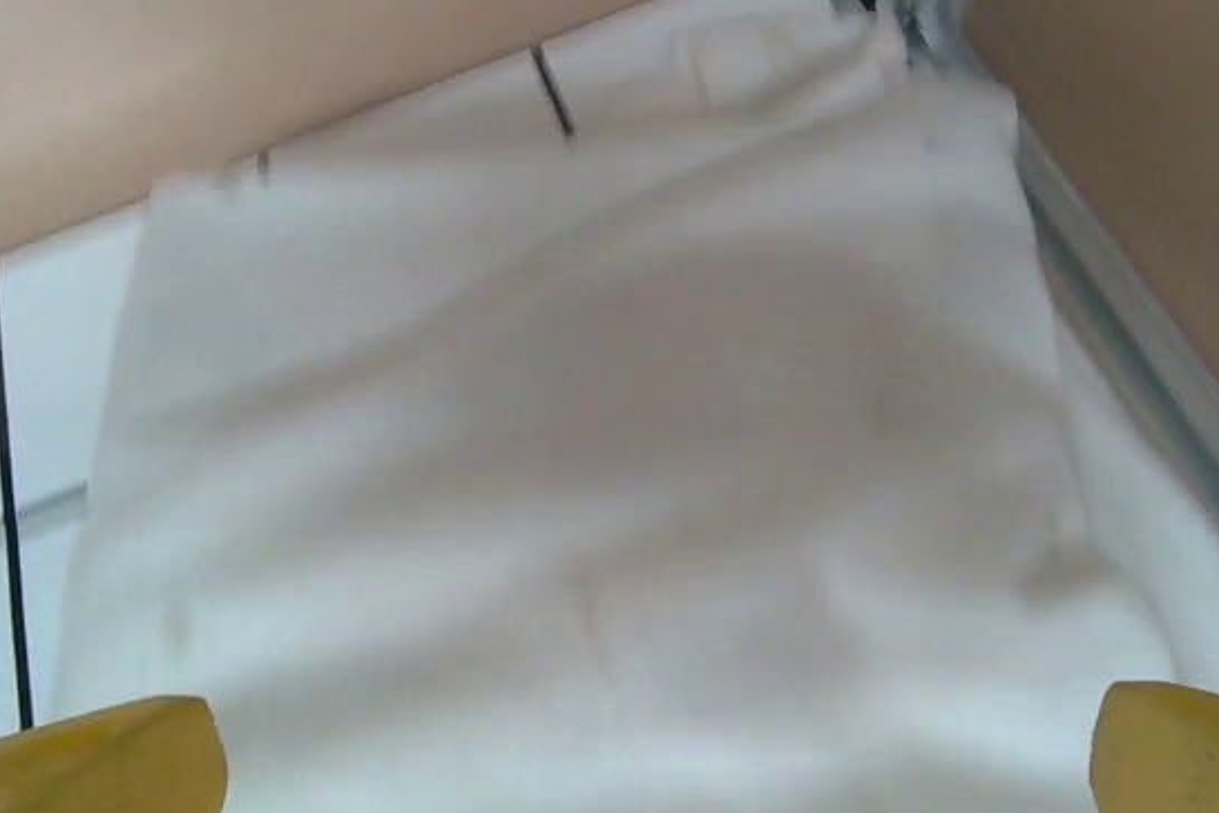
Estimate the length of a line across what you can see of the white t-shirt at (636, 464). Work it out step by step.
Physical span ≈ 26.0 cm
Edges: (94, 464), (1074, 464)
Apparent span = 1074 - 94 = 980 px
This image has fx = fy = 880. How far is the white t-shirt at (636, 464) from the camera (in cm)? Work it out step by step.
Depth = focal length × physical span / apparent span = 880 × 26.0 / 980 = 23.3 cm
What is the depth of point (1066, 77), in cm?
26.4
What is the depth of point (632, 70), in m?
0.29
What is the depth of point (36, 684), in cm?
24.0
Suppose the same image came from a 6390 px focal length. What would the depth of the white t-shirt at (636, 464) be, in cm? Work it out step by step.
Depth = focal length × physical span / apparent span = 6390 × 26.0 / 980 = 169.5 cm
